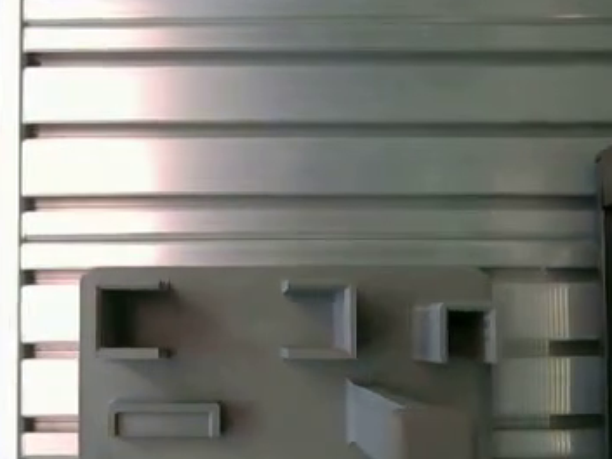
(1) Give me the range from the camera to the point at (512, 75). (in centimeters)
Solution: around 39.8 centimeters
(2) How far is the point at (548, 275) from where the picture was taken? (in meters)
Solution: around 0.387 meters
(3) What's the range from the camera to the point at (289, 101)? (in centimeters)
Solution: around 38.5 centimeters
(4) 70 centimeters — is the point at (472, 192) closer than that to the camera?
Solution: yep
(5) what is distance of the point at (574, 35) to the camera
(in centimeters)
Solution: around 40.5 centimeters
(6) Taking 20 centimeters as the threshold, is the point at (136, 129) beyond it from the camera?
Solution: yep
